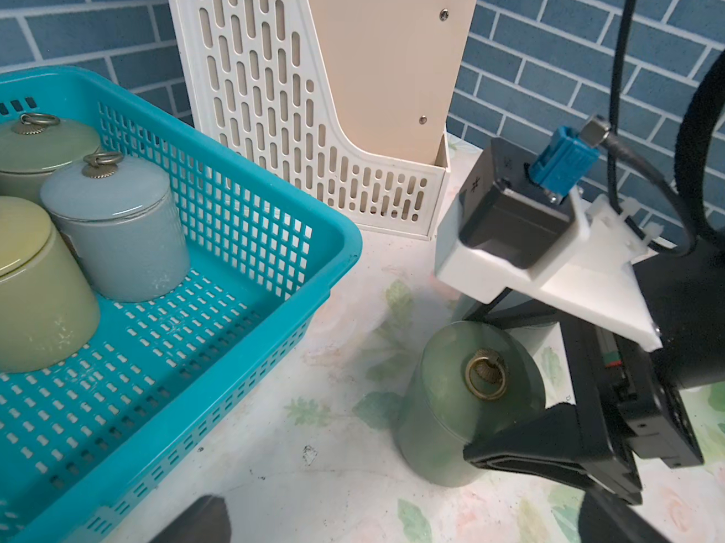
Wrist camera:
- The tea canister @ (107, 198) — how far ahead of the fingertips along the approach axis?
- 19.7 centimeters
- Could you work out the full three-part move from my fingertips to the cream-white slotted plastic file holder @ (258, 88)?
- Left 13.2 centimeters, up 8.6 centimeters, forward 31.5 centimeters
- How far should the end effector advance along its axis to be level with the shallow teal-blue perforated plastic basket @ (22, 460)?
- 10.0 centimeters
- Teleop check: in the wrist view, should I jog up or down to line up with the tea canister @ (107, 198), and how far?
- Up 2.2 centimeters
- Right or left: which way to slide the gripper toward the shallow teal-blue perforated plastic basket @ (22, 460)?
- Left
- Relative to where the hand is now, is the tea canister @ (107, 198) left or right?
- Left
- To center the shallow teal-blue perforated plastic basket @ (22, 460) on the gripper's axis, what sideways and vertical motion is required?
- Left 24.2 centimeters, down 11.0 centimeters
